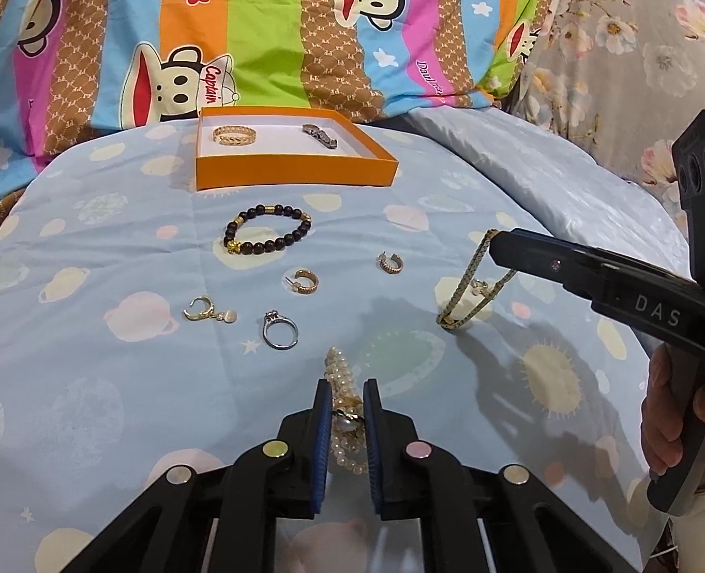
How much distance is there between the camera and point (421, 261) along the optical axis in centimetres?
25.5

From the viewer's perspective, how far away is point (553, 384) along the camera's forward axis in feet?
0.635

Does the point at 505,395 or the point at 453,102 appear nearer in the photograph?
the point at 505,395

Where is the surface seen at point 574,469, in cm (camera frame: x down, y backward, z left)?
(11.8, -14.7, -15.0)

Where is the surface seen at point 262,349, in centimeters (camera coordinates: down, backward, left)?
(3.4, -16.8, 5.0)

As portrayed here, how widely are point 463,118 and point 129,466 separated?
767mm

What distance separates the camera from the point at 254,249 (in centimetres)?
21.8

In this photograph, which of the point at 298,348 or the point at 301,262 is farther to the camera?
the point at 301,262

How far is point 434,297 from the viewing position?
228 mm

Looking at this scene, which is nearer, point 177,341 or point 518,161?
point 177,341

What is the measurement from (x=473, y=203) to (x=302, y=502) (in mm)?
384

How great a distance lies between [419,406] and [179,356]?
5.27 inches

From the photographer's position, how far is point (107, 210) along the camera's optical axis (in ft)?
0.719

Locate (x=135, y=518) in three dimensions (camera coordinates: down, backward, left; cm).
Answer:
(5.1, -4.4, 4.8)

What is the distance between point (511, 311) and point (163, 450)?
25.7 cm

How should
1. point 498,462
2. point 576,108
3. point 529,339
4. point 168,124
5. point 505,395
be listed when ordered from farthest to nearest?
point 576,108, point 168,124, point 529,339, point 505,395, point 498,462

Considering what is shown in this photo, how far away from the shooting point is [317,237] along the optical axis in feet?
0.809

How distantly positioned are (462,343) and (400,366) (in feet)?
0.167

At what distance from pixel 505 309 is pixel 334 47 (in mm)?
601

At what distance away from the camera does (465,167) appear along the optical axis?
471 millimetres

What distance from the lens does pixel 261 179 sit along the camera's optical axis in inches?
10.98

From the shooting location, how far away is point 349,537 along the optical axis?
10.8 cm

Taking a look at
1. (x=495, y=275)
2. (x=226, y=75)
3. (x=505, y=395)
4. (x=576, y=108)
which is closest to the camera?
(x=505, y=395)
